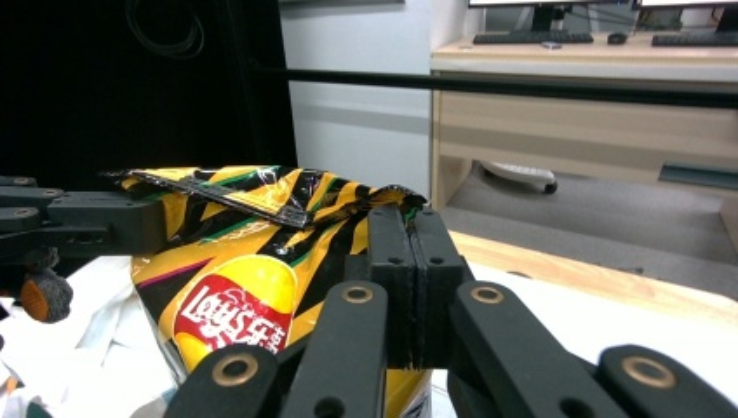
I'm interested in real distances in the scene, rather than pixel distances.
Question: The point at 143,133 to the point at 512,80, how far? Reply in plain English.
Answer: A straight line from the point at 143,133 to the point at 512,80 would be 1304 millimeters long.

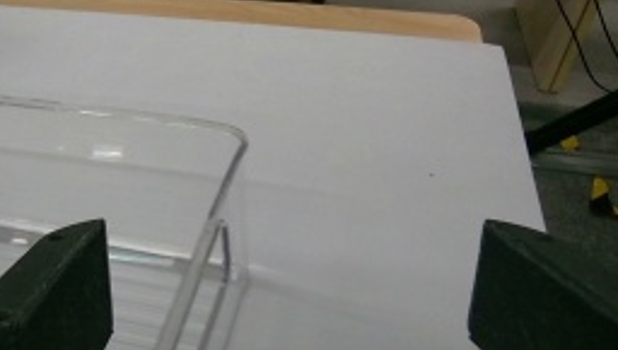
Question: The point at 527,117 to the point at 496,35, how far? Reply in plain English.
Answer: A straight line from the point at 527,117 to the point at 496,35 would be 446 millimeters long.

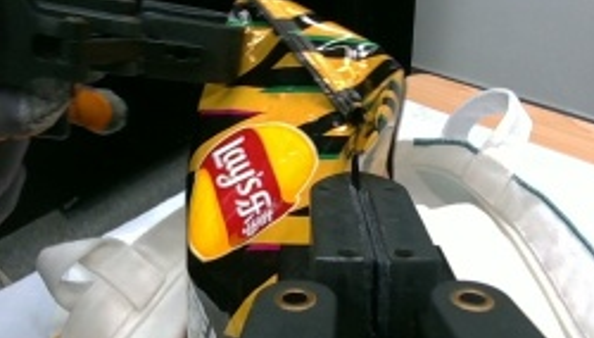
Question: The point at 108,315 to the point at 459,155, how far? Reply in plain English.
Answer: A straight line from the point at 108,315 to the point at 459,155 would be 212 millimeters long.

